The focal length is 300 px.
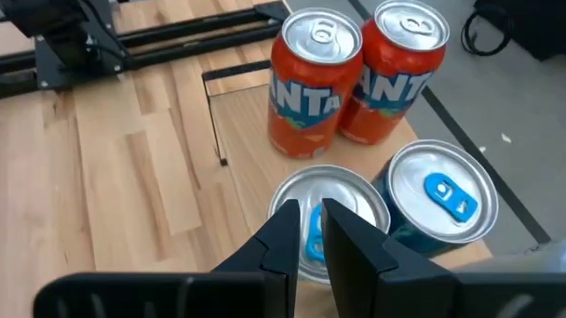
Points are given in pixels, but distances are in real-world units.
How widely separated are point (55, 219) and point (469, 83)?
2.03 metres

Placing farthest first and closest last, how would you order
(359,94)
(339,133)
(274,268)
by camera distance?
(339,133)
(359,94)
(274,268)

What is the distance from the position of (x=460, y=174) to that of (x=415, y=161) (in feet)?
0.07

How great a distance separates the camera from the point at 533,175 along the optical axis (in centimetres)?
149.0

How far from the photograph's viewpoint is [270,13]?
586 millimetres

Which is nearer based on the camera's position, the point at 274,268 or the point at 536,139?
the point at 274,268

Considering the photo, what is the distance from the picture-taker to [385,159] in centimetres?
30.2

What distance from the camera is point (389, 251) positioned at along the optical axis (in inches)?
2.63

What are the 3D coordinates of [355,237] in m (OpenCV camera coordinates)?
(0.018, 0.019, 0.074)

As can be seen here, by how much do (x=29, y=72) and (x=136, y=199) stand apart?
28.4 cm

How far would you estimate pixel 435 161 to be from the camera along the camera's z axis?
149 mm

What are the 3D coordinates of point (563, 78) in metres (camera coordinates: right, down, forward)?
(1.732, -0.496, 1.847)

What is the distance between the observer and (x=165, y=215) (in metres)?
0.41

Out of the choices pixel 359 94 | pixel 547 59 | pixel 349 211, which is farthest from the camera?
pixel 547 59

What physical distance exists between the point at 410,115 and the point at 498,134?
47.8cm

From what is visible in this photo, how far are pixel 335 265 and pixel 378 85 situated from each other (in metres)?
0.17

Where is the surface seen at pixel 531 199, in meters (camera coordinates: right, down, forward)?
(1.178, 0.192, 1.420)

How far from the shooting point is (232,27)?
58.3 centimetres

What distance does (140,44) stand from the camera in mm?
535

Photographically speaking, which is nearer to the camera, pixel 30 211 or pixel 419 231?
pixel 419 231

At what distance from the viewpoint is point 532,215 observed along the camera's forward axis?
1.38 metres

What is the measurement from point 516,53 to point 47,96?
7.999ft

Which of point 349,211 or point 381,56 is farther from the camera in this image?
point 381,56
